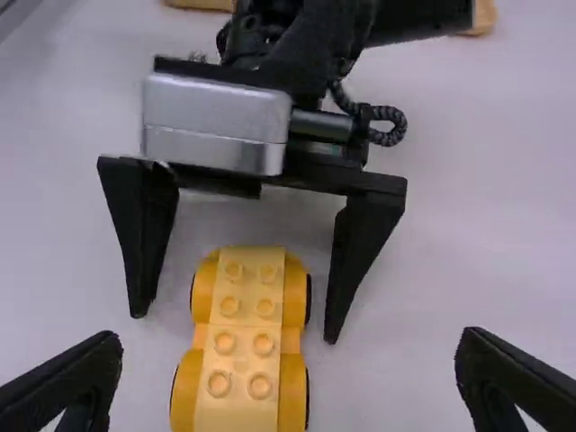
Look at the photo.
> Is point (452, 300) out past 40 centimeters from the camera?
no
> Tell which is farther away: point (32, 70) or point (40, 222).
point (32, 70)
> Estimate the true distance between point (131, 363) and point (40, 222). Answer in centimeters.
11.4 centimeters
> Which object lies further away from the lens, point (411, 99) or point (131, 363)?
point (411, 99)
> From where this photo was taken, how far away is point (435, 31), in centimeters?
17.6 centimeters
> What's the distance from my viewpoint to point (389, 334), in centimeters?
19.6 centimeters
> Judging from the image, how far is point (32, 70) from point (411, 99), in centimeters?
33.4 centimeters
